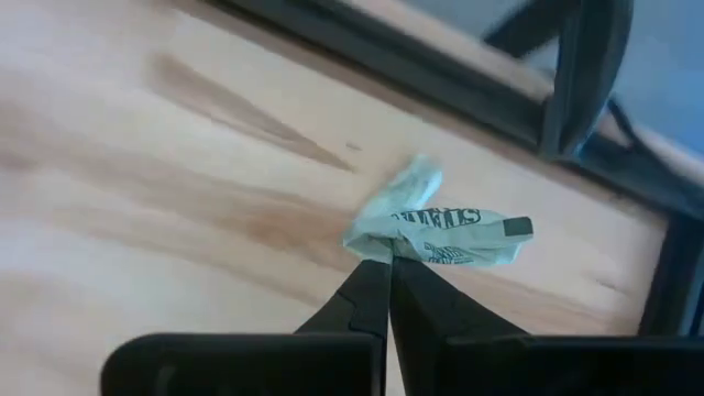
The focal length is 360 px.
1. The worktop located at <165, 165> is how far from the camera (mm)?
I'd say 162 mm.
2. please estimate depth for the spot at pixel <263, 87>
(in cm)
I'd say 17 cm.
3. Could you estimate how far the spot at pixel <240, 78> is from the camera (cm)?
17 cm or so.
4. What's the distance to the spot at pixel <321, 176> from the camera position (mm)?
It's roughly 176 mm from the lens.
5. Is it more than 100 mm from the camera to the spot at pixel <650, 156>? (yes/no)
Yes
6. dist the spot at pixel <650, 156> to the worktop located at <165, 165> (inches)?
Around 10 in.
